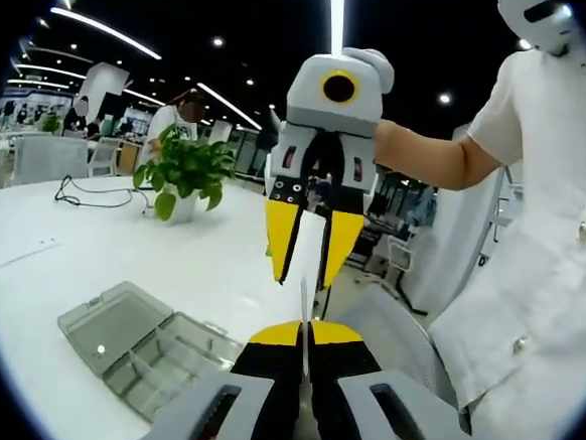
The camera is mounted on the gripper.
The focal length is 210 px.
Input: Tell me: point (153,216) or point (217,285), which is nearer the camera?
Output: point (217,285)
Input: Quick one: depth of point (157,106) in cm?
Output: 404.8
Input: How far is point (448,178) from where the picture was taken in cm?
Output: 28.0
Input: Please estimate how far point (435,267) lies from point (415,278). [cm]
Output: 38.3
